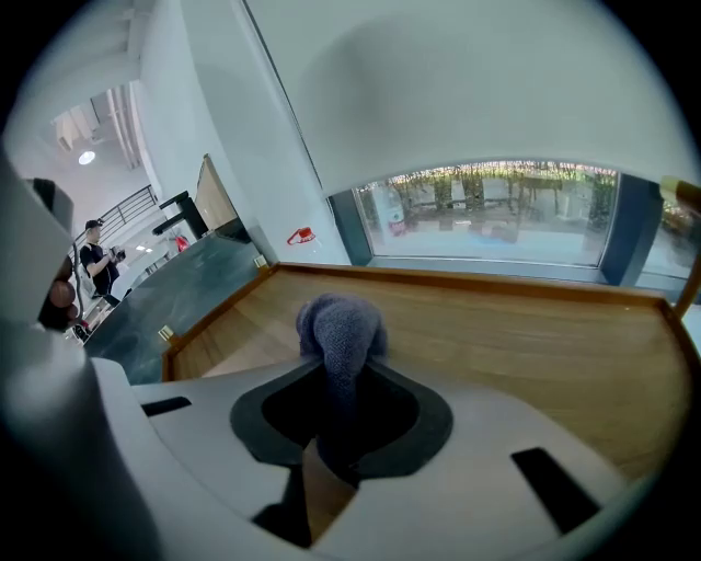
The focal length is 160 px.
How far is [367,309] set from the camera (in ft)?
0.33

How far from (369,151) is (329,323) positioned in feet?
1.25

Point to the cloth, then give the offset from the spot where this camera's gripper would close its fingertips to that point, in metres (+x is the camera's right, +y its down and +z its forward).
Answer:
(341,327), offset (0.002, -0.024, -0.015)

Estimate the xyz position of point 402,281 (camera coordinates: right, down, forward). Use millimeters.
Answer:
(62, 6, 191)

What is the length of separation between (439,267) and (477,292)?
15.82 inches

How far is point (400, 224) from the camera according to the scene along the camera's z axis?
69.5 centimetres

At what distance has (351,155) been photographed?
342 millimetres

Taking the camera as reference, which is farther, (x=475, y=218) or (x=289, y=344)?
(x=475, y=218)

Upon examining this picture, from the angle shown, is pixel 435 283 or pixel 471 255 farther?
pixel 471 255

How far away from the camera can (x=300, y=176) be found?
1.376 ft

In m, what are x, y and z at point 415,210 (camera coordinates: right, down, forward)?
(0.267, -0.268, 0.625)

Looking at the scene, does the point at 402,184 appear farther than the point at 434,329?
Yes

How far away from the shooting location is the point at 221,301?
0.29 meters

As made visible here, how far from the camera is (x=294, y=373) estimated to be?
0.07m

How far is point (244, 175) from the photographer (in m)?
0.30

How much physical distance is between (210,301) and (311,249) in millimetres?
257

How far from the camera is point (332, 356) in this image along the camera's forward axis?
8.6cm

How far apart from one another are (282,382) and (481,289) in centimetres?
18.6
